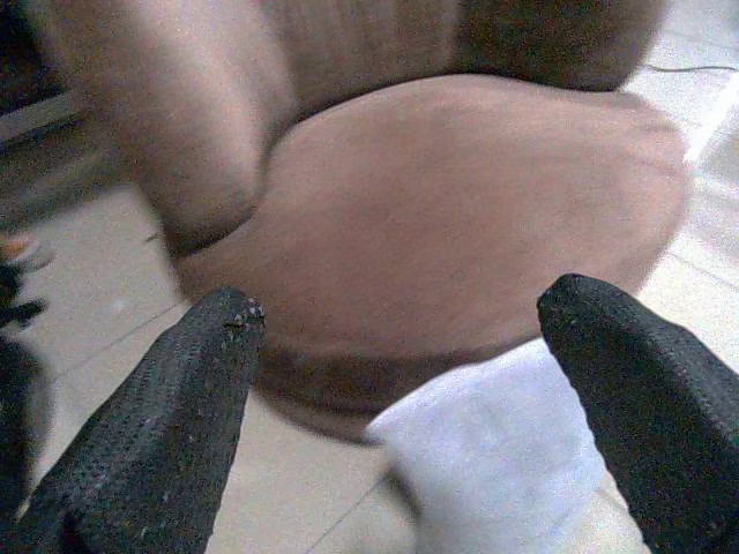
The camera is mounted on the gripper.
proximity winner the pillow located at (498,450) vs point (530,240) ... The pillow located at (498,450)
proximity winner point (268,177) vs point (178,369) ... Point (178,369)
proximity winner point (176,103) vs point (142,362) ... Point (142,362)
